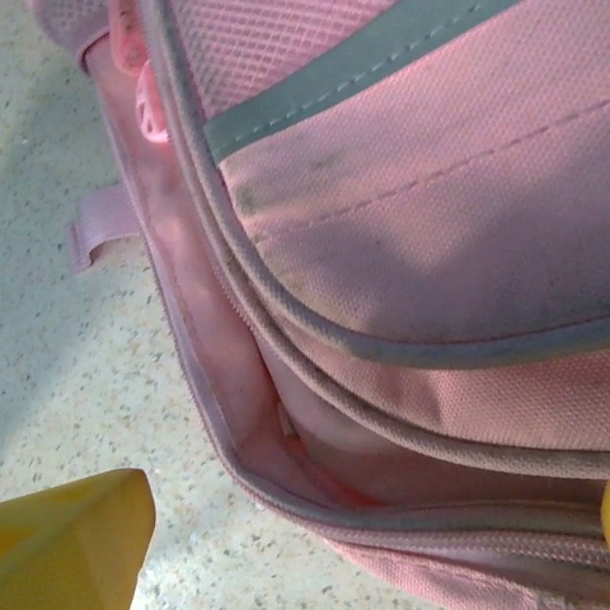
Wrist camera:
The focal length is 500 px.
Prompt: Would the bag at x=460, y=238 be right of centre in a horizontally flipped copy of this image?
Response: no

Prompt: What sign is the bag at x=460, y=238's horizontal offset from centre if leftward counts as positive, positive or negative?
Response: negative

